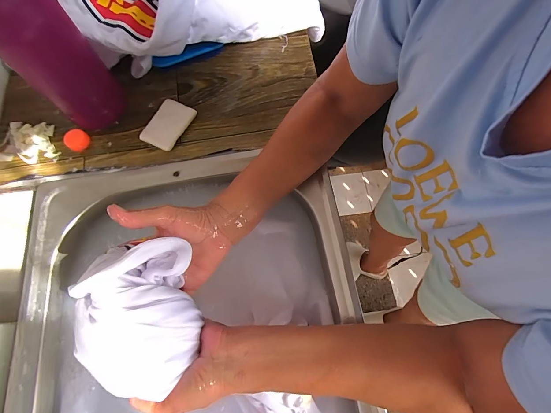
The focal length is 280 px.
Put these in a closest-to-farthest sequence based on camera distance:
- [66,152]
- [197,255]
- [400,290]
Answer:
[197,255] → [66,152] → [400,290]

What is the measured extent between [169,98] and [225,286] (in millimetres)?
296

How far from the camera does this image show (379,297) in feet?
3.655

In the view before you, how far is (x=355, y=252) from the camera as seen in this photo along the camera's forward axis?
1139mm

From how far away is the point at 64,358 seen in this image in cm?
34.1

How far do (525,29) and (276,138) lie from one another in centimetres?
23.3

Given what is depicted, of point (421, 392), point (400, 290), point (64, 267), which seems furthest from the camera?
point (400, 290)

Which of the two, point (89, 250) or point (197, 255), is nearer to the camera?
point (197, 255)

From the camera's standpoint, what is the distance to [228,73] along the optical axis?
448mm

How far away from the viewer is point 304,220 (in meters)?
0.393

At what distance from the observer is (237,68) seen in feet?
1.481

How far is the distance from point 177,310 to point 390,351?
0.202 m

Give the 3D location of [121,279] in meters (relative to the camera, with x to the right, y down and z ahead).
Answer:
(-0.137, 0.065, 0.249)

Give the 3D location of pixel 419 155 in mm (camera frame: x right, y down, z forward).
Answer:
(117, -42, 226)

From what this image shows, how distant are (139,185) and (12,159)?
197 mm

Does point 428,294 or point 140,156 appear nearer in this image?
point 140,156

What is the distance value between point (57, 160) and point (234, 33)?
1.048 feet

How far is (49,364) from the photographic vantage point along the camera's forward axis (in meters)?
0.330

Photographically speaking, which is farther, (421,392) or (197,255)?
(197,255)

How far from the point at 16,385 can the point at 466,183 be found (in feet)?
1.571

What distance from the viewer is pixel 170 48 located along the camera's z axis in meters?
0.370

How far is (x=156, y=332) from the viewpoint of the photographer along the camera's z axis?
0.240 m

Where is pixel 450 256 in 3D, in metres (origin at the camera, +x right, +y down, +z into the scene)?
(0.147, 0.042, 0.234)
